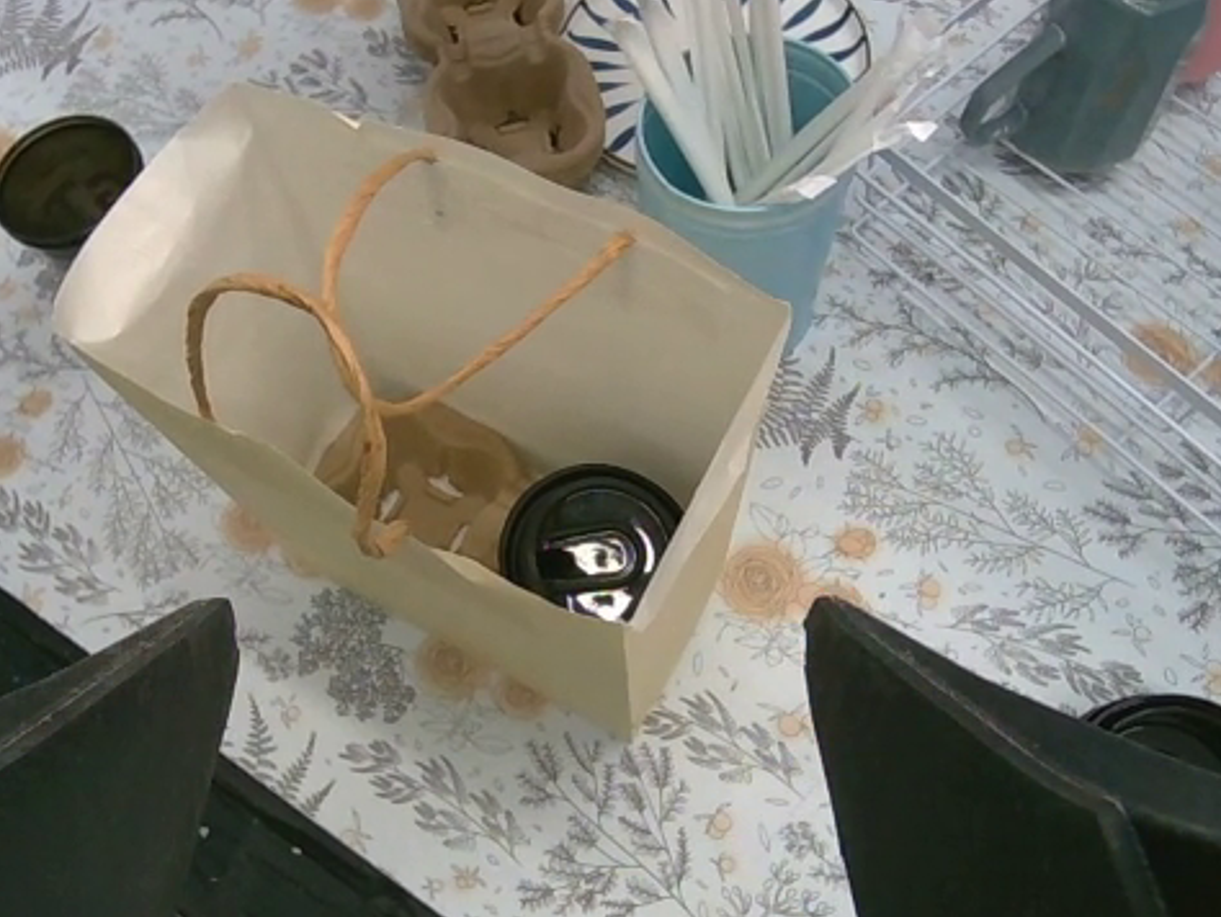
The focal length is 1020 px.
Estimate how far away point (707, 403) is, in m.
0.377
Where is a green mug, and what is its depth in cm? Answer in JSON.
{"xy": [1078, 99], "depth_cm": 54.7}
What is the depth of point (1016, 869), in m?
0.085
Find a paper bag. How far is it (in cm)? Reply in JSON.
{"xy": [642, 379], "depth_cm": 39.4}
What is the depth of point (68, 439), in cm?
62.5
